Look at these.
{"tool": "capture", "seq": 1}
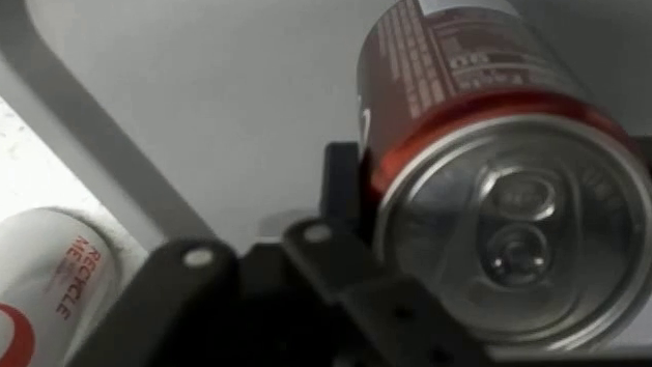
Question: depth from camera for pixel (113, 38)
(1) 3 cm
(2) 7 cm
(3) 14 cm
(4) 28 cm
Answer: 4

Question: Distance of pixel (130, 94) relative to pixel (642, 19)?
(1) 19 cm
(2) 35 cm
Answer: 1

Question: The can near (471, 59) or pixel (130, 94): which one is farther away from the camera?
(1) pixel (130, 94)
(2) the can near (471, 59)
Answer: 1

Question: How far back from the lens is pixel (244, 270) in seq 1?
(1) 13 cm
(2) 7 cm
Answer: 1

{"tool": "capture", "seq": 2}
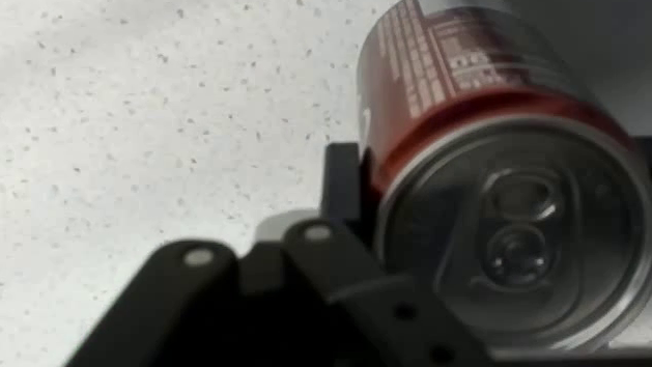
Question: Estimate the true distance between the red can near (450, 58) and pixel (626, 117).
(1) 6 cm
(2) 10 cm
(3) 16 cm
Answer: 3

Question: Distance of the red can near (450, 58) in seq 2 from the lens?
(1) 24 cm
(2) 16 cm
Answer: 2

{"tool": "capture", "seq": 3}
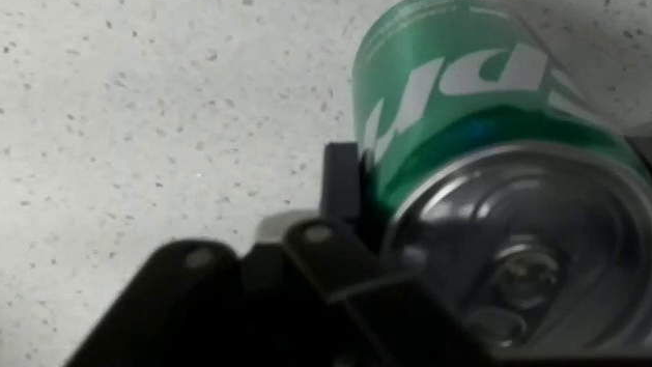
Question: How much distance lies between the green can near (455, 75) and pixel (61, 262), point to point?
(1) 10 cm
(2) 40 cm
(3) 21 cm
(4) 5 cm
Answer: 3

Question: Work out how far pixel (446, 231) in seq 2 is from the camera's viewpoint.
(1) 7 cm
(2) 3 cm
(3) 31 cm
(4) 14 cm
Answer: 4

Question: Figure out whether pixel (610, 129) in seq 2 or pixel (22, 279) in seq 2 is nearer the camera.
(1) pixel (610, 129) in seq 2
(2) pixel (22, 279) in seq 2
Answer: 1

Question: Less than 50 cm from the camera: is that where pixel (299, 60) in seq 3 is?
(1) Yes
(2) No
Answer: 1

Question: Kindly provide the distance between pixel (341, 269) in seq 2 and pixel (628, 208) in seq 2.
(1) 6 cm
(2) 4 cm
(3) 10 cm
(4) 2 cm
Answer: 1

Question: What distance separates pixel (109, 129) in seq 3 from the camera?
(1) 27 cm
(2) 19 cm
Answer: 1

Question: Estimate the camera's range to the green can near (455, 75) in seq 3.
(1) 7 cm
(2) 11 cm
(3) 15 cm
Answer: 3

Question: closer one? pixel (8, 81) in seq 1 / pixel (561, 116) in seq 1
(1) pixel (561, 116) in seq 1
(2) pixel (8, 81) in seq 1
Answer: 1

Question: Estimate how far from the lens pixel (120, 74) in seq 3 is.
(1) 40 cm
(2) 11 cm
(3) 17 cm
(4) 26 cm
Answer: 4

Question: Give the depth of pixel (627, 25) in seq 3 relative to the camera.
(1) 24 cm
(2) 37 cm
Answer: 1

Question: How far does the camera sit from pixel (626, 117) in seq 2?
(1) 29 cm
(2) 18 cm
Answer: 1

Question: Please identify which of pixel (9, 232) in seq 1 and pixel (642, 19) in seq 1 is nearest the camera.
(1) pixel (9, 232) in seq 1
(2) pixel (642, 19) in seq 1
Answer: 2

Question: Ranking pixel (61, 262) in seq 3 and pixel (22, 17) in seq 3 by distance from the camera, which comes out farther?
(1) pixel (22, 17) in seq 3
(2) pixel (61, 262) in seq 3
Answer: 2

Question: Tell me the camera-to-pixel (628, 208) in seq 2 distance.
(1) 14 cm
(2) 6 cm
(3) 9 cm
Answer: 1

